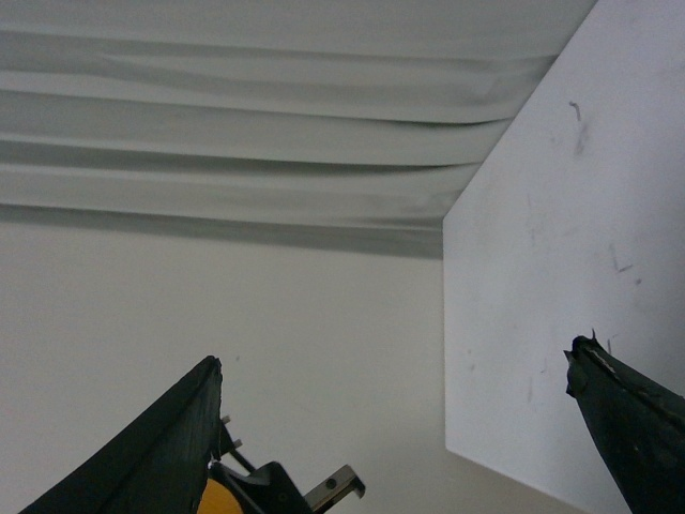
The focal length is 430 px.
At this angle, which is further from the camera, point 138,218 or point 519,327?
point 138,218

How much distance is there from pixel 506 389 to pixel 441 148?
37.1 centimetres

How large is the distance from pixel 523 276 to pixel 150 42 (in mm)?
513

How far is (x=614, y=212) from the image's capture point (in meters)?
0.390

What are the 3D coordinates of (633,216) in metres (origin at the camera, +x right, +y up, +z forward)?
(0.251, 0.039, 0.366)

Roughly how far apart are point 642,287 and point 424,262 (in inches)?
22.54

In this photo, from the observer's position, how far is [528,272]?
0.545m

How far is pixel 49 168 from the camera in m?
0.687

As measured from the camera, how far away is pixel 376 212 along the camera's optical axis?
873 mm

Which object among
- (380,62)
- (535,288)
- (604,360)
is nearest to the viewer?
(604,360)

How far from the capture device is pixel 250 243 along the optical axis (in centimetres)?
87.9

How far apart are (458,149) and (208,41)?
40.9 cm

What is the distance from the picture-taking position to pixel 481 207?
2.378 ft

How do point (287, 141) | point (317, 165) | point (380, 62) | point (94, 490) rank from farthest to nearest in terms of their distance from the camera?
point (317, 165)
point (287, 141)
point (380, 62)
point (94, 490)

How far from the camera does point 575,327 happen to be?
436 mm

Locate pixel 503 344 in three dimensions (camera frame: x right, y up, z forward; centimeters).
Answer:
(22.6, -11.6, 59.9)

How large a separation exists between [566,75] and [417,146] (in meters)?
0.228

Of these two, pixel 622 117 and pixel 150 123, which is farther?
pixel 150 123

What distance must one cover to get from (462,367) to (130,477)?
74.8cm

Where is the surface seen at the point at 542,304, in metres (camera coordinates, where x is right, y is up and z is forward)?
(0.237, -0.051, 0.506)

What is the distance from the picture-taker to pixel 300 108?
0.546 m

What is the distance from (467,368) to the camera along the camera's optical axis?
0.736 m

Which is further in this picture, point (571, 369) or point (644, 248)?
point (644, 248)
